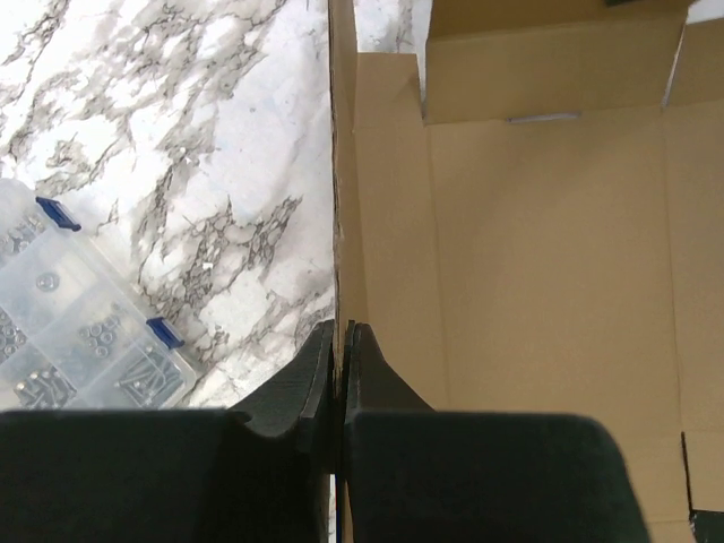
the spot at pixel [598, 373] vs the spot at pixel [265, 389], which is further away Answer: spot at pixel [598, 373]
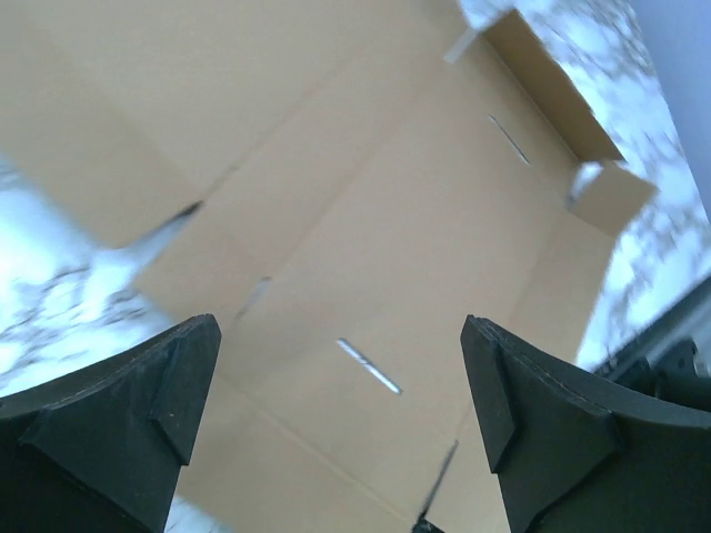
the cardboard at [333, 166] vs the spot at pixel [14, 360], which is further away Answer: cardboard at [333, 166]
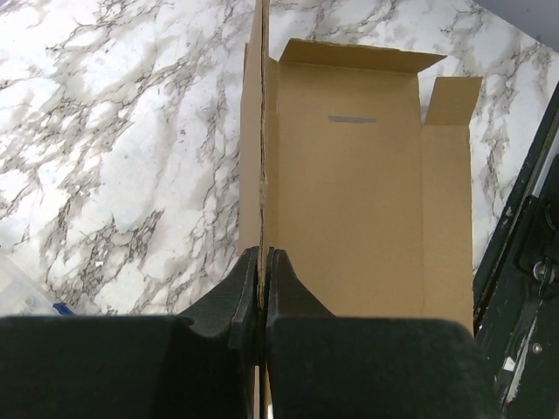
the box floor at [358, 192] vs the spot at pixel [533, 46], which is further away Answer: spot at pixel [533, 46]
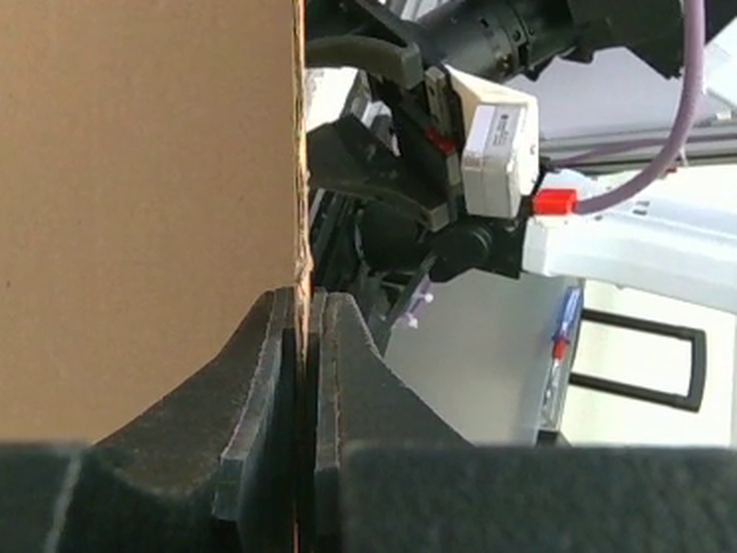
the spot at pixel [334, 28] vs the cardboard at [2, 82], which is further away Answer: spot at pixel [334, 28]
